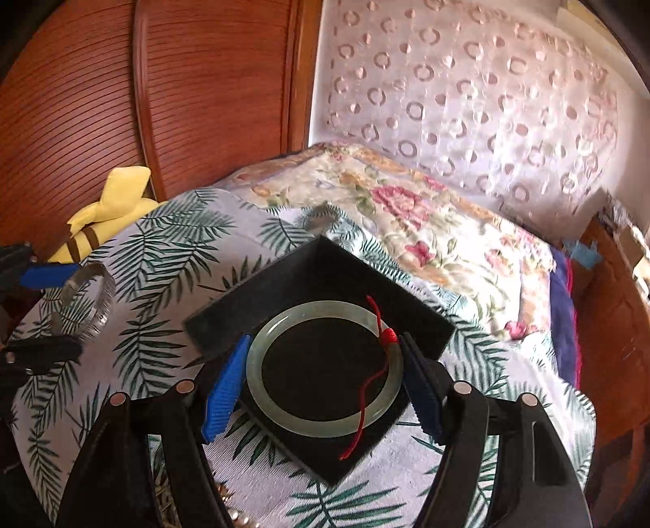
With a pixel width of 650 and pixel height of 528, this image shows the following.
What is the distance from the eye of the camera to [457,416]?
6.0 centimetres

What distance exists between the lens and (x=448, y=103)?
1.301 meters

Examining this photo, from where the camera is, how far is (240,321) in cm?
17.7

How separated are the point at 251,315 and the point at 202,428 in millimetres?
129

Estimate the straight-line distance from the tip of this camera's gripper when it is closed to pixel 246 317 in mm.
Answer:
80

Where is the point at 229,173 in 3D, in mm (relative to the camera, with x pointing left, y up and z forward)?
(415, 441, 982)

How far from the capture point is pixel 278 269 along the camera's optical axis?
18.3 cm

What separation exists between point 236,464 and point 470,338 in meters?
0.228

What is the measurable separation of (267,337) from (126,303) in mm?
198

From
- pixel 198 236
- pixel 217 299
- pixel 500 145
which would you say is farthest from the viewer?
pixel 500 145

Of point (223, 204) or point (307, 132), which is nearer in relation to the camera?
point (223, 204)

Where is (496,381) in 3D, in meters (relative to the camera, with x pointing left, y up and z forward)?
(-0.160, -0.100, 0.176)

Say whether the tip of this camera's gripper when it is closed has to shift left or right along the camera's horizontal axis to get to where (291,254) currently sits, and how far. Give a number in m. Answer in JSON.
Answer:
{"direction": "left", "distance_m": 0.025}

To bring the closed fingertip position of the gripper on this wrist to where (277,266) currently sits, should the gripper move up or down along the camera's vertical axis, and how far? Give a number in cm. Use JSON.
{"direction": "up", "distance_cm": 4.2}

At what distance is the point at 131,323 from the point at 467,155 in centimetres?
200.0

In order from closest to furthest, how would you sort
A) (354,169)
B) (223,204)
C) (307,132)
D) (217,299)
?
(217,299), (223,204), (354,169), (307,132)

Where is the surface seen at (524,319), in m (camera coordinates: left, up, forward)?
(-0.619, -0.139, 0.581)

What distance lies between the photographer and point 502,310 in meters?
0.604

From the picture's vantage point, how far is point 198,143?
769 millimetres

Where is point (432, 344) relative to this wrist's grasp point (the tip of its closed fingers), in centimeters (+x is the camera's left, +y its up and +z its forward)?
(-7.0, -1.0, 2.1)

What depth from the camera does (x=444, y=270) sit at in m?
0.693

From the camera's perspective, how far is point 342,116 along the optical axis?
181.6 cm

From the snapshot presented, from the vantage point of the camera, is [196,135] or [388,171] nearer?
[196,135]

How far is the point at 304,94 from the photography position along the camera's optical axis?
1689 millimetres

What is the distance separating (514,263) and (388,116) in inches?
57.97

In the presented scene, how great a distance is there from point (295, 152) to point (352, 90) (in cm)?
104.0

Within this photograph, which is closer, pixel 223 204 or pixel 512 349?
pixel 512 349
